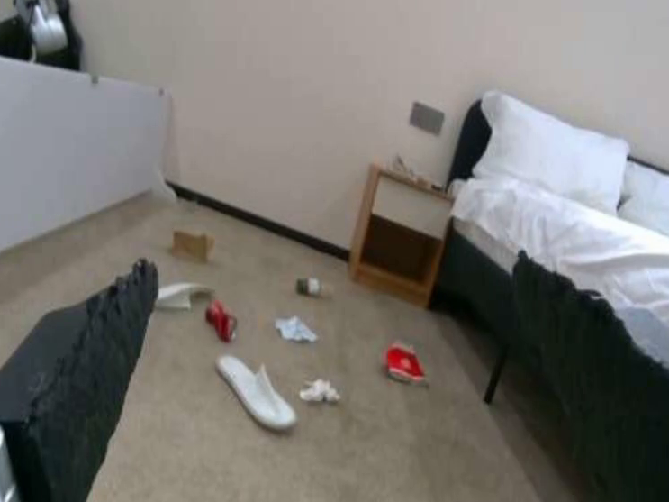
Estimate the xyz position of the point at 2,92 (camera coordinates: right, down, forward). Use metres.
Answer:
(-0.861, -0.309, 1.084)

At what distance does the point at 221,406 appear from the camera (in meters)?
0.99

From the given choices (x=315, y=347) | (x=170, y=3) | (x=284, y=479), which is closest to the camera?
(x=284, y=479)

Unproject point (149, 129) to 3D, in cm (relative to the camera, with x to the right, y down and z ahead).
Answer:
(-91.5, -44.9, 212.0)

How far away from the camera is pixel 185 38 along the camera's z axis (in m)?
2.31

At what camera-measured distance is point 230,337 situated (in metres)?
1.26

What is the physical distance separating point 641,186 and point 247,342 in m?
2.22

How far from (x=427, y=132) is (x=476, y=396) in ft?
4.07

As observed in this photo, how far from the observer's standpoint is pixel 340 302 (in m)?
1.91

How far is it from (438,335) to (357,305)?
37.3cm

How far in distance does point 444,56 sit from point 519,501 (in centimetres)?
178.0

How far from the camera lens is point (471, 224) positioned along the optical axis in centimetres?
192.4

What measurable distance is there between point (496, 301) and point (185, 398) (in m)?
1.16

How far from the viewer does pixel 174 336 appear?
1.18 meters

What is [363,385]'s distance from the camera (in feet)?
4.37

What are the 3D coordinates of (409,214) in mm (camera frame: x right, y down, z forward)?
(361, -132, 2190)

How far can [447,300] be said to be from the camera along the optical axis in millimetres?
2481

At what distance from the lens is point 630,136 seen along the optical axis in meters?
2.48

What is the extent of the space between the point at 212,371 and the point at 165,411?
0.659 ft

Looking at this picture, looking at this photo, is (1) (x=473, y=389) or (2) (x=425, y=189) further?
(2) (x=425, y=189)

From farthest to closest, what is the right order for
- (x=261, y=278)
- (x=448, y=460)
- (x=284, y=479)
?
1. (x=261, y=278)
2. (x=448, y=460)
3. (x=284, y=479)

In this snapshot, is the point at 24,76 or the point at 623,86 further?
the point at 623,86

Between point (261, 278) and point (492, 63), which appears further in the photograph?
point (492, 63)
